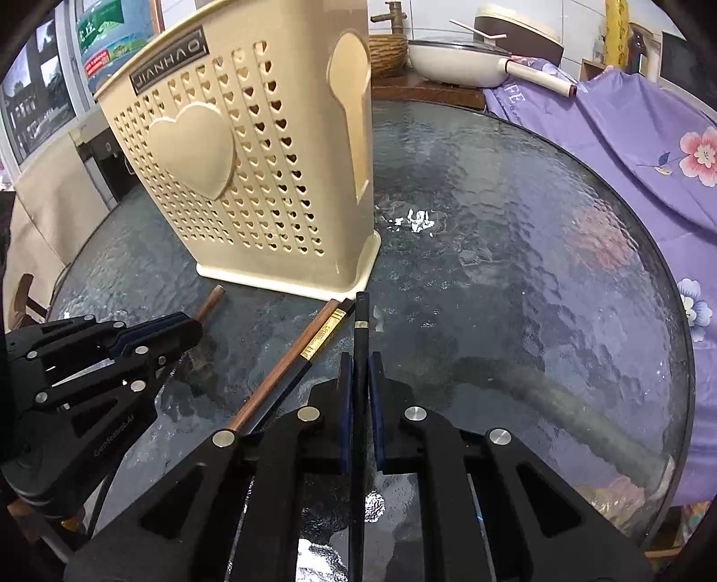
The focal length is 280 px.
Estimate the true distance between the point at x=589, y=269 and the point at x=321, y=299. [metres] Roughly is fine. approximately 0.20 m
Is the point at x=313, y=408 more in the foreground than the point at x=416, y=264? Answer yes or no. yes
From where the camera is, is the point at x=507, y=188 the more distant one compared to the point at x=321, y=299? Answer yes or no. yes
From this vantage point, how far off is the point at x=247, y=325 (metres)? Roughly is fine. approximately 0.16 m
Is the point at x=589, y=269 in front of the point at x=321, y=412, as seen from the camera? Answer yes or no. no
